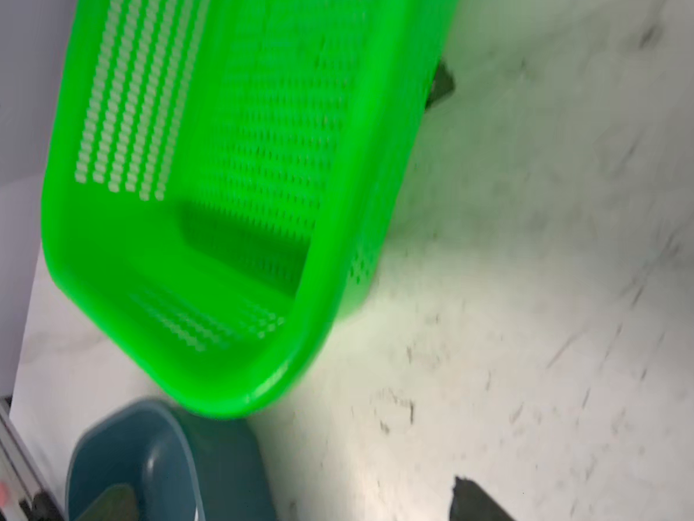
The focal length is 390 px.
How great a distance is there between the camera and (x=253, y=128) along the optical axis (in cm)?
28.6

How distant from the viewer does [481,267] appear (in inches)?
7.94

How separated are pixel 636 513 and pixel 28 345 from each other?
64.1 cm

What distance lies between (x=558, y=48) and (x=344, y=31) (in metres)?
0.119

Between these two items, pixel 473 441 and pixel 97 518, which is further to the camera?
pixel 473 441

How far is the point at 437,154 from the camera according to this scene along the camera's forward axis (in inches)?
8.66

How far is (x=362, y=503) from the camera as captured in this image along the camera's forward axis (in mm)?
215

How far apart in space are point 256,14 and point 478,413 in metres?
0.297

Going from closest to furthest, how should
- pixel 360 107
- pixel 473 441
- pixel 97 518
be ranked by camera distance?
pixel 97 518, pixel 360 107, pixel 473 441

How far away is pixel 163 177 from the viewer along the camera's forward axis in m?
0.311

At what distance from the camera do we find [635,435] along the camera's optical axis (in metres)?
0.166

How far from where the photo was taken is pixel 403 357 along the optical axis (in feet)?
0.705

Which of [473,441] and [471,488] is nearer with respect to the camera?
[471,488]

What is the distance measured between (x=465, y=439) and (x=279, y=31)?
0.891ft

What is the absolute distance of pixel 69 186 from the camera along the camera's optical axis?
0.260m

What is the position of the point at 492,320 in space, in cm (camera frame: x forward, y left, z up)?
(19.6, -6.6, -2.7)

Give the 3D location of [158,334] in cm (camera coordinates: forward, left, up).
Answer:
(18.6, 9.7, -3.5)

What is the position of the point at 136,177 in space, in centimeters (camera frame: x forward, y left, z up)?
(29.5, 16.9, 6.3)

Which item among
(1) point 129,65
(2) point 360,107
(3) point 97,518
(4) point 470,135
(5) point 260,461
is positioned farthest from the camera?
(1) point 129,65

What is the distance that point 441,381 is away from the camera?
20.3cm

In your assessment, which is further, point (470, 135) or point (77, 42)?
point (77, 42)

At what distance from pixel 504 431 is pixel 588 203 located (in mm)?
99

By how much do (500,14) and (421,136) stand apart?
63mm
